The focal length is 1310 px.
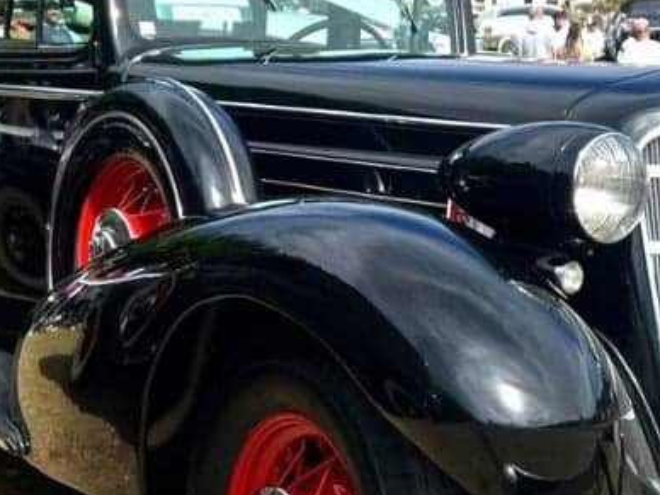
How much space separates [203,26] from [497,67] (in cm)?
114

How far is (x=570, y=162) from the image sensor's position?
2.36m

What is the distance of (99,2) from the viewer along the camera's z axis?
389cm

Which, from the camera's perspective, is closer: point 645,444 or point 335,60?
point 645,444

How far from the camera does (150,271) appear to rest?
285cm

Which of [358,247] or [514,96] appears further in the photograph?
[514,96]

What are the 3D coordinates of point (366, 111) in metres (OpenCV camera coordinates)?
(0.09, -0.33, 3.17)

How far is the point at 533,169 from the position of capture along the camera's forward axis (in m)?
2.43

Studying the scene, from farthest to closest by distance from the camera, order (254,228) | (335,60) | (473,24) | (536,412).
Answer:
(473,24)
(335,60)
(254,228)
(536,412)

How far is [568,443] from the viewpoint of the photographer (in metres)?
2.19

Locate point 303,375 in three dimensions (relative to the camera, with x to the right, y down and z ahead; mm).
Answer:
(-49, 241, 2478)

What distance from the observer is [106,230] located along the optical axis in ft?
11.8

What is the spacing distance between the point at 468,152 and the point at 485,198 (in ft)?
0.36

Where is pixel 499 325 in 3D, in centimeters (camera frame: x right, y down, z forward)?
(30, 14, 227)

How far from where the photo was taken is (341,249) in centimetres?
244

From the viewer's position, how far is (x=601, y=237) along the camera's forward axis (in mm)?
2391

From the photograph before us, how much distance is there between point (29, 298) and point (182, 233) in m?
1.45

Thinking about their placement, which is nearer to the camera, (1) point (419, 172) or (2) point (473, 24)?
(1) point (419, 172)

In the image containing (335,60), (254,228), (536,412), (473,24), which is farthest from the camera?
(473,24)

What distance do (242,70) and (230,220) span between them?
96 cm

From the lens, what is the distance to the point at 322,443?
255 centimetres

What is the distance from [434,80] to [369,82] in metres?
0.18

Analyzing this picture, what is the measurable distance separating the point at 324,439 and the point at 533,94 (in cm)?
91
